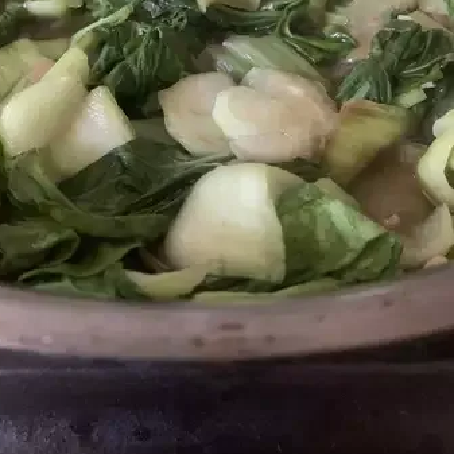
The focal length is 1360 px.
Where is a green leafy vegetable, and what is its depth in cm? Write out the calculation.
Location: (333, 239)
Edge pixels: (276, 210), (395, 268)
Apparent span = √((395 − 276)² + (268 − 210)²) = 132 px
Actual span ≈ 4.7 cm
Distance from the camera = focal length × actual span / apparent span = 1360 × 4.7 / 132 = 48.4 cm
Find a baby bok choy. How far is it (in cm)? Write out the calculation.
Location: (275, 231)
Edge pixels: (178, 217), (399, 249)
Apparent span = √((399 − 178)² + (249 − 217)²) = 223 px
Actual span ≈ 7.9 cm
Distance from the camera = focal length × actual span / apparent span = 1360 × 7.9 / 223 = 48.2 cm
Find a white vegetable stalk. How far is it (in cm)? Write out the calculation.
Location: (232, 224)
Edge pixels: (174, 267), (290, 173)
Apparent span = √((290 − 174)² + (267 − 173)²) = 149 px
Actual span ≈ 5.4 cm
Distance from the camera = focal length × actual span / apparent span = 1360 × 5.4 / 149 = 49.3 cm
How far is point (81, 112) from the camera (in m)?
0.553
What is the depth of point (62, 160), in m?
0.538
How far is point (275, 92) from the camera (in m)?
0.584
